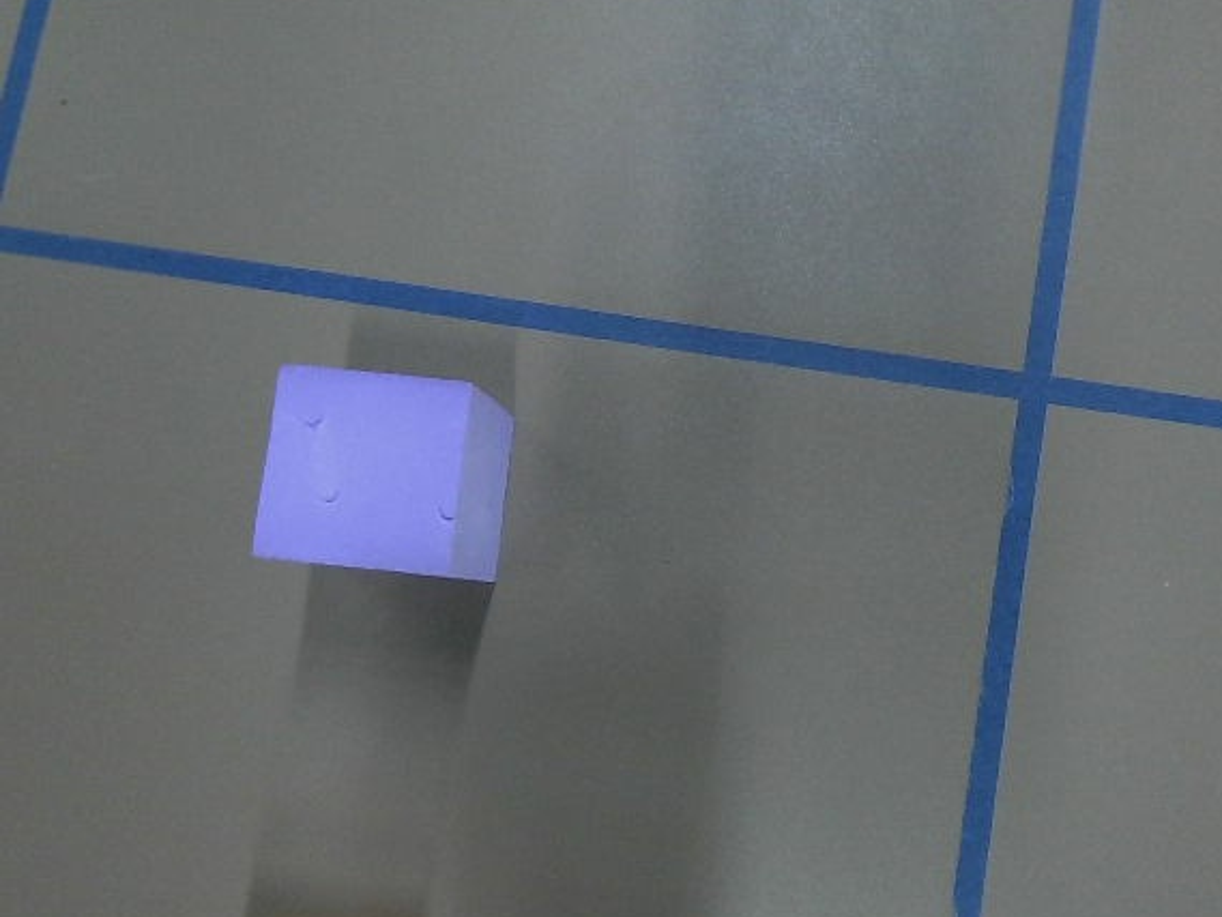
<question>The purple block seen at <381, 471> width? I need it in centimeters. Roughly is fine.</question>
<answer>Approximately 8 centimeters.</answer>
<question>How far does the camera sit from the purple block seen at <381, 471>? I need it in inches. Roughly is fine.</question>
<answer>Approximately 12 inches.</answer>
